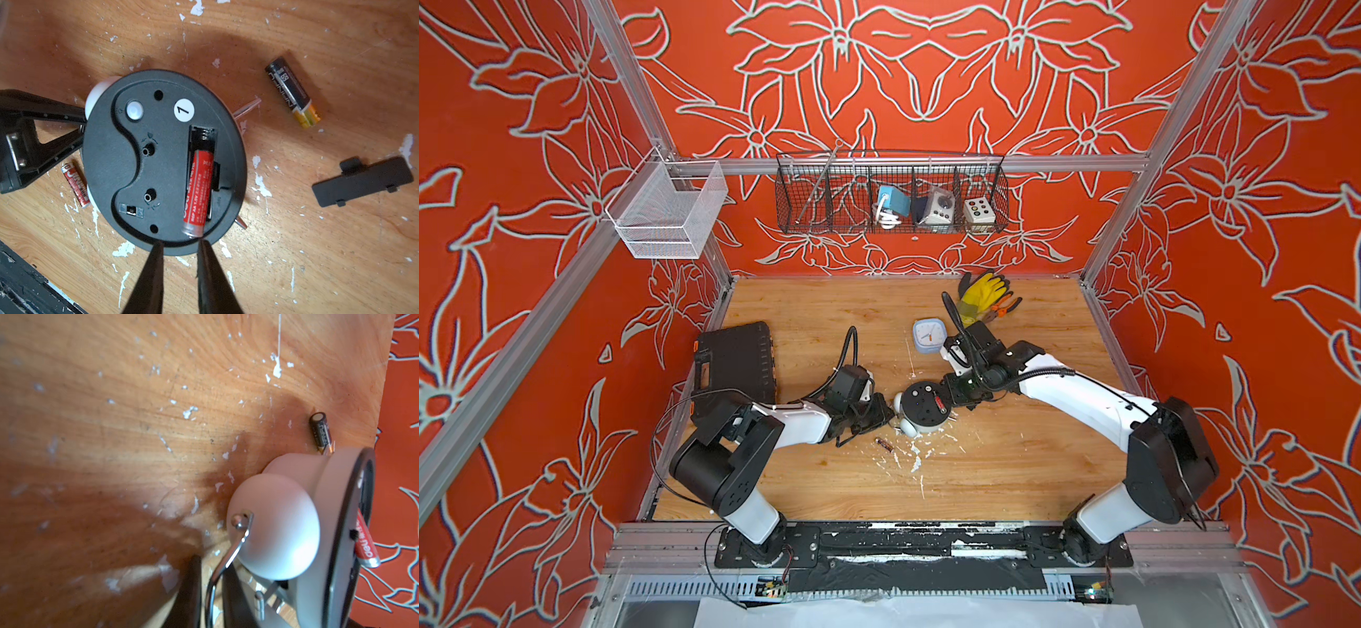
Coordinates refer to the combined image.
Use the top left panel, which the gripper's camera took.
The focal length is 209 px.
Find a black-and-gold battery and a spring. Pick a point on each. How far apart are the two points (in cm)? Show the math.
Black-and-gold battery: at (292, 92), depth ≈ 14.1 cm
Spring: at (203, 136), depth ≈ 12.7 cm
Difference in the image plane ≈ 6.7 cm
Depth difference = 14.1 - 12.7 = 1.4 cm
Straight-line distance = √(difference in the image plane² + depth difference²) = √(6.7² + 1.4²) = 6.8 cm
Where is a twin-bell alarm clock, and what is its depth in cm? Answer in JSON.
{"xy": [165, 162], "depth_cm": 13.7}
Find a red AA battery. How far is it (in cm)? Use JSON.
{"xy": [198, 188], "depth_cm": 12.1}
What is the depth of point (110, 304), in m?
0.248
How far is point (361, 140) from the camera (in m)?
0.142
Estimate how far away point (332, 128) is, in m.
0.147
